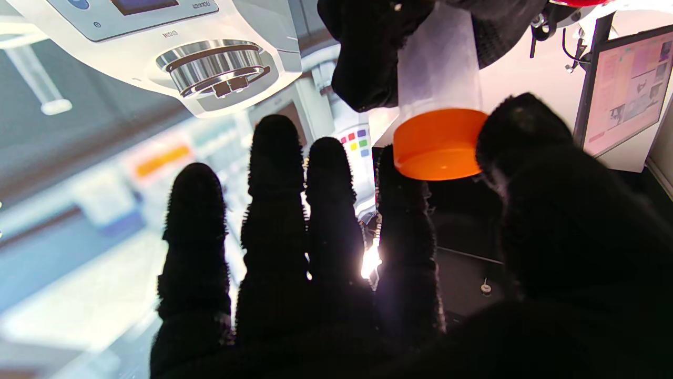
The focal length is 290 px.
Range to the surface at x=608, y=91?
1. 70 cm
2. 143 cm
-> 1
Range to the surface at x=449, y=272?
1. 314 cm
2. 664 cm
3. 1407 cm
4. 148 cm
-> 1
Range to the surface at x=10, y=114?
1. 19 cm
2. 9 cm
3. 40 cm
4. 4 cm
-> 3
